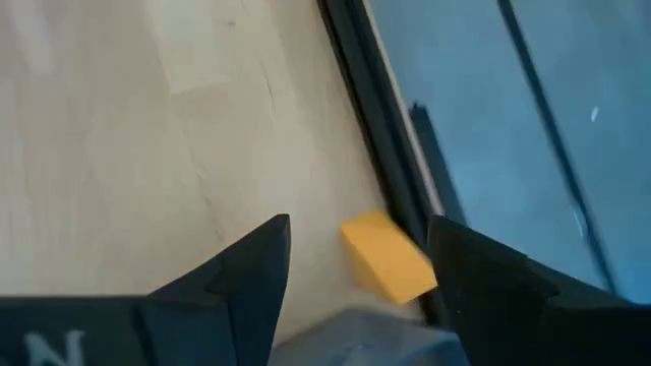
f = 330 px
1. What would the orange block measure tip to tip?
Approximately 5.8 cm.
2. What would you say the width of the orange block is?
Approximately 3.9 cm.
3. How far into the scene is the orange block, counting from the camera?
Approximately 17.9 cm.
